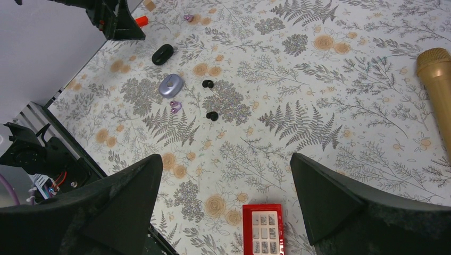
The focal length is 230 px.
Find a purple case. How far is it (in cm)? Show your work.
Location: (171, 85)
Edge pixels: (161, 95), (179, 77)
Size in the image = sqrt((179 - 161)^2 + (95 - 77)^2) = 25 px
Real size: about 6.1 cm
Distance = focal length * real size / size in the image = 230 * 6.1 / 25 = 56.1 cm
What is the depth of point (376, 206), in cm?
6.5
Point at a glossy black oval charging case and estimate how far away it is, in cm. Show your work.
Location: (163, 53)
Edge pixels: (153, 63), (171, 45)
Size in the image = sqrt((171 - 153)^2 + (63 - 45)^2) = 25 px
Real size: about 6.6 cm
Distance = focal length * real size / size in the image = 230 * 6.6 / 25 = 60.7 cm
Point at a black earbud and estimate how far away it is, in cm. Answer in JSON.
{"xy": [207, 83], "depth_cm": 54.0}
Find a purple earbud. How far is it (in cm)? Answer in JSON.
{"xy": [174, 103], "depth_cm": 54.1}
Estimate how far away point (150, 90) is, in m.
0.595
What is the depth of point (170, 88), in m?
0.544
